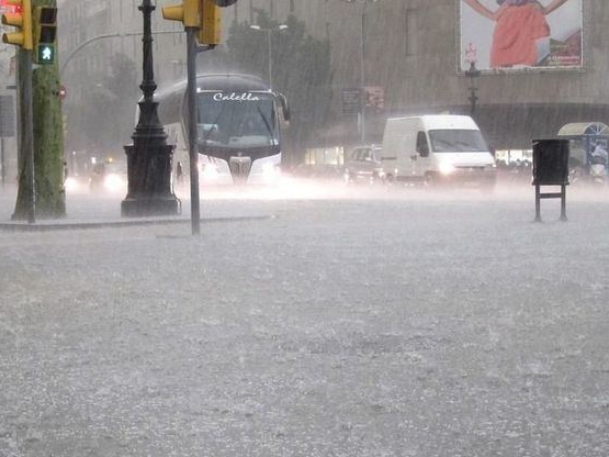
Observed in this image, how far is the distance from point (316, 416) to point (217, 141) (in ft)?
130

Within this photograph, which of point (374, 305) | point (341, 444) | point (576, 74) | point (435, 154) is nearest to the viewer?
point (341, 444)

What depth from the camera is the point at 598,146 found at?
2147 inches

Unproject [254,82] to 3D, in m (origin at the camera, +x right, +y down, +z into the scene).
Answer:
(-1.64, -4.73, 46.82)

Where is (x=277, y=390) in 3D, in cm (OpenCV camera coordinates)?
(-13, 78, 696)

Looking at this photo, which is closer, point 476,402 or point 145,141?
point 476,402

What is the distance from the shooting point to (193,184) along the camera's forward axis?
19894mm

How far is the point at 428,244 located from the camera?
17.8m

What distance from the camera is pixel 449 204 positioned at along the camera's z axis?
32.4 m

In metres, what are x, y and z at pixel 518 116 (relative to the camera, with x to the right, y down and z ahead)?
(11.54, -6.01, 77.95)

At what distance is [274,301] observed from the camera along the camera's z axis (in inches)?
437

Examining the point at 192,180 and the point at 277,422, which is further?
the point at 192,180

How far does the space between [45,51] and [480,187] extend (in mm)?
20160

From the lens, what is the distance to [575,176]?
181 ft

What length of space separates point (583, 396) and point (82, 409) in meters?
2.31

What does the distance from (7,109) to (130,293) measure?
34029 mm

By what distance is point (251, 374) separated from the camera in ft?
24.5

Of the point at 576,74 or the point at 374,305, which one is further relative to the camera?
the point at 576,74

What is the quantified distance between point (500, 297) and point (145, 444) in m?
5.80

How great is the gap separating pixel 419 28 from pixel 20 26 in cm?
5775

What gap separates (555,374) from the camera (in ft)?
24.1

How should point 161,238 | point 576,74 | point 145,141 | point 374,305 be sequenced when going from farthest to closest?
point 576,74
point 145,141
point 161,238
point 374,305

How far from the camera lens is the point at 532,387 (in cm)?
697
